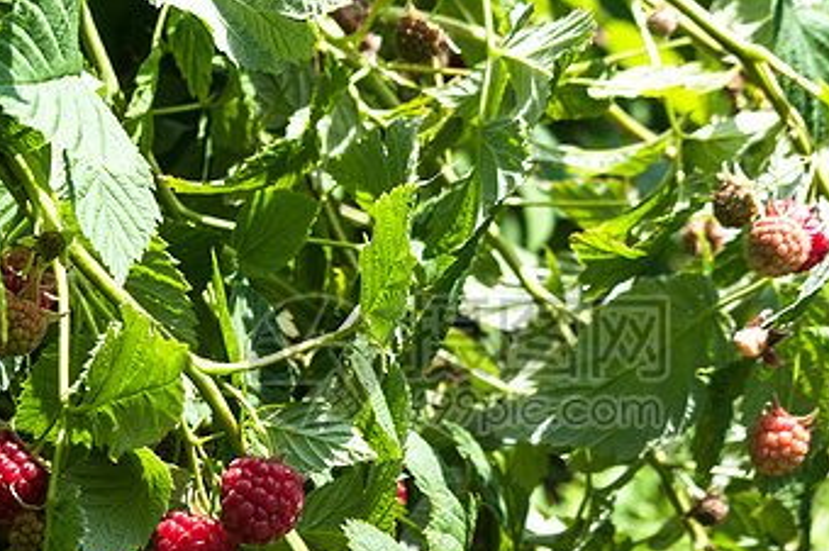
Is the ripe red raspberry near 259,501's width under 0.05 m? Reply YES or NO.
YES.

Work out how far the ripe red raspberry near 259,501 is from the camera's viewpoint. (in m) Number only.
0.525

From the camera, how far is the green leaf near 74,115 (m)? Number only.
0.512

